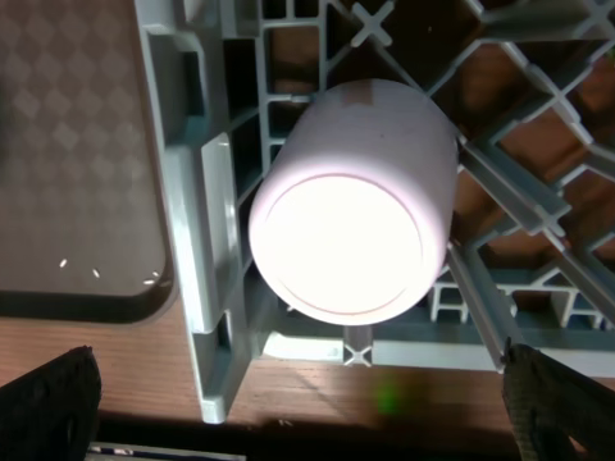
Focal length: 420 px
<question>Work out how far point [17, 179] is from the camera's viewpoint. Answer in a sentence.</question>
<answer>It's about 23.4 cm away.</answer>
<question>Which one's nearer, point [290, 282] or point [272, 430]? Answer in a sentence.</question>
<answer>That would be point [290, 282].</answer>
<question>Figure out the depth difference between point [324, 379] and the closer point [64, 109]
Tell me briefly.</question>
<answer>6.3 cm farther.</answer>
